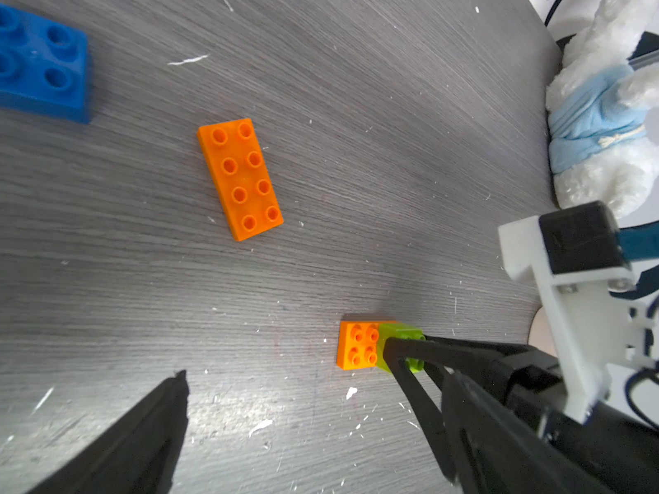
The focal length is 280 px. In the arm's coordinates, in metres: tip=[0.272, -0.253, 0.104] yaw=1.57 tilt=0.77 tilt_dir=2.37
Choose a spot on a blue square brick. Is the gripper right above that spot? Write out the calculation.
Blue square brick: at (30, 74)
Going straight down, the gripper lands at: (228, 334)
Gap right in the image ~ -0.087 m
Gap up in the image ~ 0.112 m
Image right, in the arm's axes = (cos(yaw), sin(yaw)) = (cos(1.57), sin(1.57)) = (0.001, 1.000)
Image up, in the arm's axes = (-sin(yaw), cos(yaw)) = (-1.000, 0.001)
Move = gap right * image right + gap up * image up = -0.087 * (0.001, 1.000) + 0.112 * (-1.000, 0.001) = (-0.112, -0.087) m
Target = tip + move = (0.272, -0.253) + (-0.112, -0.087) = (0.160, -0.340) m
Distance to move = sqrt((-0.112)**2 + (-0.087)**2) = 0.142 m
Lined up (within 0.02 m)? 0.142 >= 0.02, so no
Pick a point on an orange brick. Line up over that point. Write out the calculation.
Orange brick: at (227, 141)
Going straight down, the gripper lands at: (228, 334)
Gap right in the image ~ -0.006 m
Gap up in the image ~ 0.106 m
Image right, in the arm's axes = (cos(yaw), sin(yaw)) = (cos(1.57), sin(1.57)) = (0.001, 1.000)
Image up, in the arm's axes = (-sin(yaw), cos(yaw)) = (-1.000, 0.001)
Move = gap right * image right + gap up * image up = -0.006 * (0.001, 1.000) + 0.106 * (-1.000, 0.001) = (-0.106, -0.006) m
Target = tip + move = (0.272, -0.253) + (-0.106, -0.006) = (0.166, -0.259) m
Distance to move = sqrt((-0.106)**2 + (-0.006)**2) = 0.106 m
Lined up before the move (within 0.02 m)? 0.106 >= 0.02, so no
